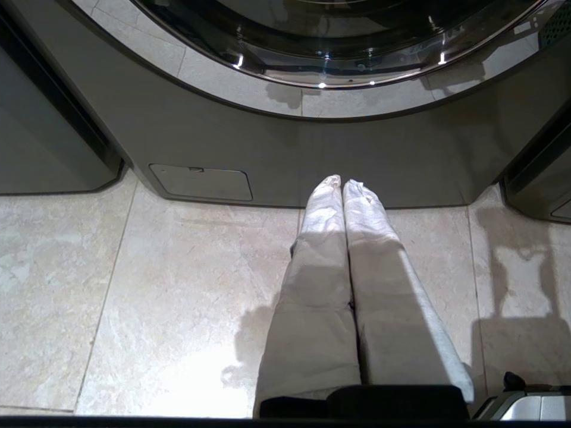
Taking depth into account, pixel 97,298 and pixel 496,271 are 28.9 in apart.
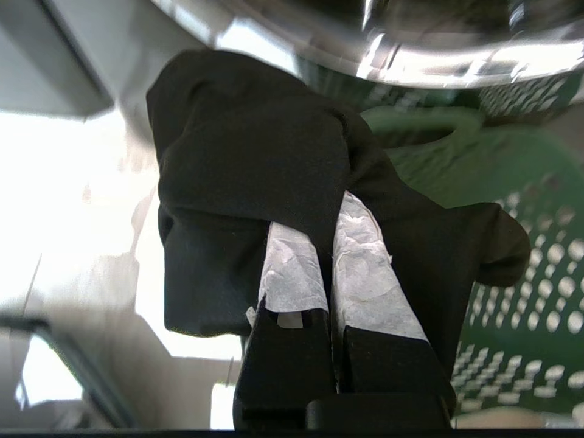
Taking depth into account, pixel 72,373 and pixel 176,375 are 8.3 in apart.
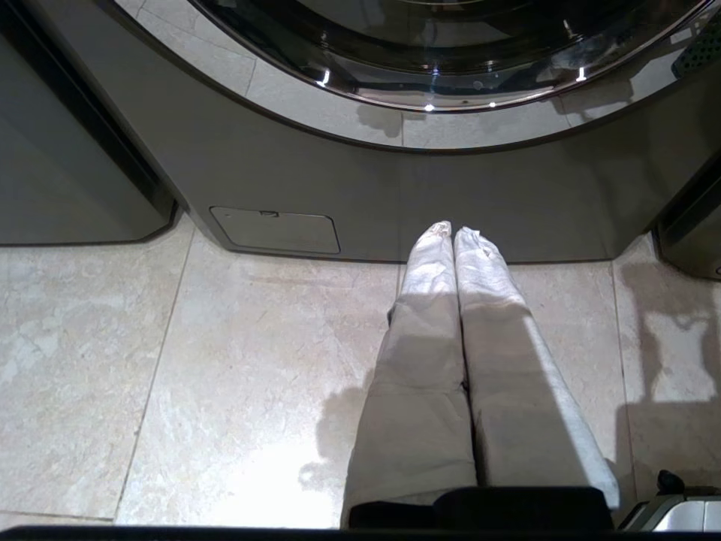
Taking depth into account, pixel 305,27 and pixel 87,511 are 26.0 in apart.
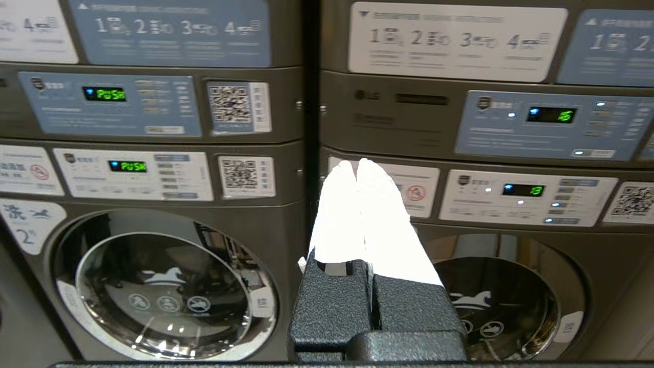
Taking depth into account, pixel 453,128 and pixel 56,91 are 25.3 in apart.
